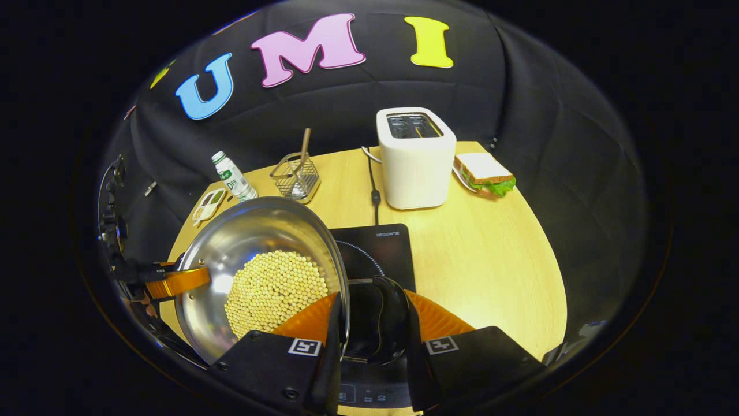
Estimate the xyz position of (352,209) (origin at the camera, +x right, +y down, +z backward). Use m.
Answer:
(-0.040, -0.008, -0.408)

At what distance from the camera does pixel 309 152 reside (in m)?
0.707

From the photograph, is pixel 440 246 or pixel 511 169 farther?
pixel 511 169

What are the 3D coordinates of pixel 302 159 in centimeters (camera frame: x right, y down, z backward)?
(-16.7, -14.8, -41.6)

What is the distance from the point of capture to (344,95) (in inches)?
20.51

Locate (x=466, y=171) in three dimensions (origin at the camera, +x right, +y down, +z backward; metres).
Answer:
(0.211, -0.102, -0.363)

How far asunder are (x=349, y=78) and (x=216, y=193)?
2.288 ft

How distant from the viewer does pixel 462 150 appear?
48.5 cm

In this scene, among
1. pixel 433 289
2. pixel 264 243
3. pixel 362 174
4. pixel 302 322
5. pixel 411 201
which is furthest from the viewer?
pixel 362 174

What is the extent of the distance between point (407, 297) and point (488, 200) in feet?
1.115

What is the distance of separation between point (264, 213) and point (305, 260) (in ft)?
0.281

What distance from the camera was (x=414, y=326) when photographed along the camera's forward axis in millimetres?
82

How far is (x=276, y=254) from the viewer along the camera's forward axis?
8.91 inches

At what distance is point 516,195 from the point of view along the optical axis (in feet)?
1.091

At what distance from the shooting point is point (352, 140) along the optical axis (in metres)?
0.677

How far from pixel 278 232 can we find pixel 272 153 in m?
0.637

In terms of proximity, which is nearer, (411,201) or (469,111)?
(411,201)

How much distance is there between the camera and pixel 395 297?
0.114 meters

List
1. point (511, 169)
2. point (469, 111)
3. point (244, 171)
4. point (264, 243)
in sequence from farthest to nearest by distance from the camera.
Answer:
point (244, 171), point (511, 169), point (469, 111), point (264, 243)

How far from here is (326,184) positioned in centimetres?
48.8

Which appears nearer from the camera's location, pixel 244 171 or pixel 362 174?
pixel 362 174

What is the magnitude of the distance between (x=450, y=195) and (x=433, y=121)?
182 millimetres

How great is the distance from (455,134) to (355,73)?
493 mm
